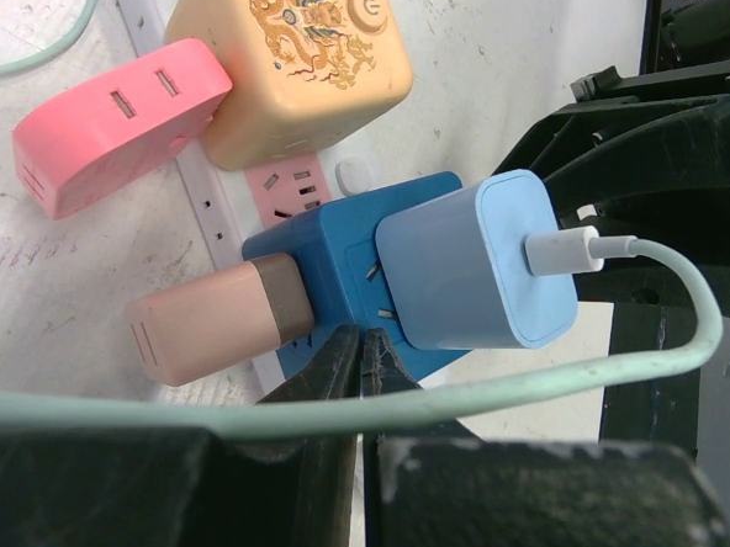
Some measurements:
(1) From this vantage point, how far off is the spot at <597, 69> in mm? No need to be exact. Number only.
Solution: 418
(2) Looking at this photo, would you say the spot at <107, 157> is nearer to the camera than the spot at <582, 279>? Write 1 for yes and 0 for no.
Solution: 1
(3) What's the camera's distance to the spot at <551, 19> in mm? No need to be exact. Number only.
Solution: 390
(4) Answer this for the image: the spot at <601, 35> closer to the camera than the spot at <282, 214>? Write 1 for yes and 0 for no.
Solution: 0
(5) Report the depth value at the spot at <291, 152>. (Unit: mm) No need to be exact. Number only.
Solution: 195
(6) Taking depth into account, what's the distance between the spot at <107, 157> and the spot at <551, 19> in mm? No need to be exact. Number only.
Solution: 365
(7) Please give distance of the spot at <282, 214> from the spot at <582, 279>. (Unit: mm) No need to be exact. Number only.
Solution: 116
